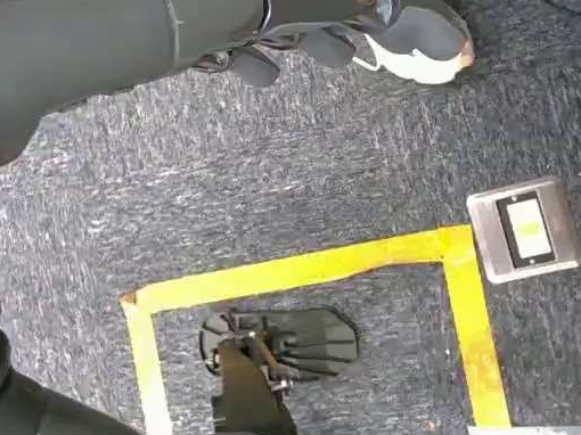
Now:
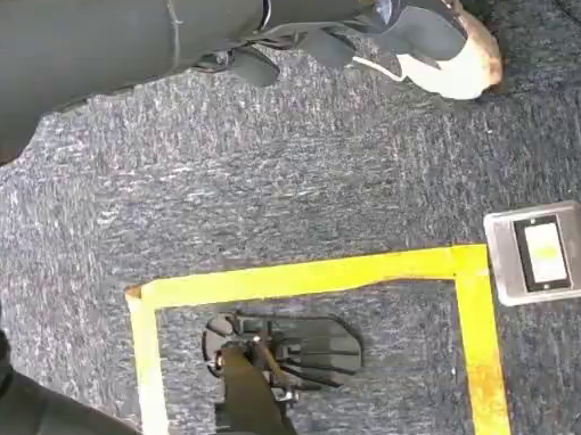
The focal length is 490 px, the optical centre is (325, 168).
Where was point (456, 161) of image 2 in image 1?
[436, 145]
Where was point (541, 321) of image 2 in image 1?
[530, 296]
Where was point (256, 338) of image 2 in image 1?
[252, 334]
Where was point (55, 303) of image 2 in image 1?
[51, 315]
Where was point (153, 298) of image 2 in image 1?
[148, 303]
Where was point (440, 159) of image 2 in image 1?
[420, 145]
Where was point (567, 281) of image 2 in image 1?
[552, 255]
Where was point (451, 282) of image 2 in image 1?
[439, 265]
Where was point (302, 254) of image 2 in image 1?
[292, 248]
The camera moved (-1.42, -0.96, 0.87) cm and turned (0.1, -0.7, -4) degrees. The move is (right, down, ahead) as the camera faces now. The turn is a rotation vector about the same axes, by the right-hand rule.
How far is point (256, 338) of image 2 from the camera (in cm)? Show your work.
Same point in image 1: (252, 334)
Lens distortion: small
Corrected for the turn = (252, 334) rotated by (-0.1, 0.7, 4) degrees = (247, 329)
Disparity in x = 247 - 256 = -9 px, too small to triangulate
Depth ~ 63.9 cm
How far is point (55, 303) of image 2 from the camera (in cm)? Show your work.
Same point in image 1: (51, 315)
Lens distortion: small
Corrected for the turn = (51, 315) rotated by (-0.1, 0.7, 4) degrees = (49, 296)
Disparity in y = 296 - 303 = -7 px, too small to triangulate
Depth ~ 77.9 cm
